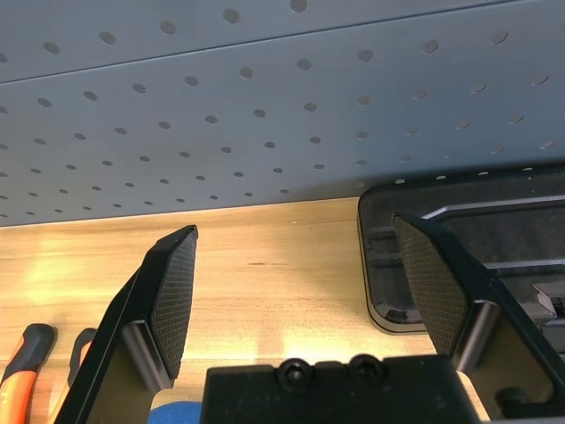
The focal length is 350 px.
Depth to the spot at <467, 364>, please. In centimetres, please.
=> 8.8
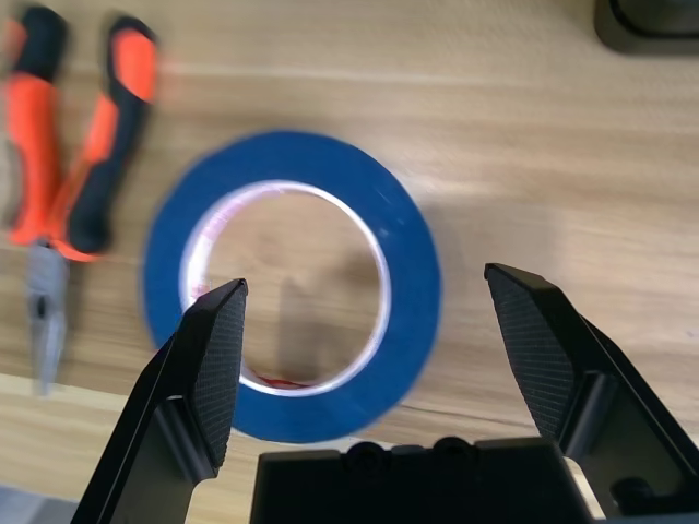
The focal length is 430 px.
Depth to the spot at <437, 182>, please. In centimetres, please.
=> 17.3
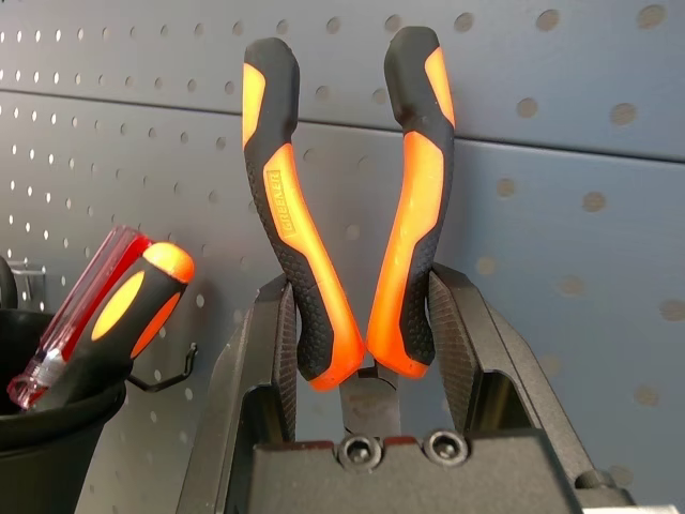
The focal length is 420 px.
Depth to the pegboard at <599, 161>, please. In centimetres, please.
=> 12.0
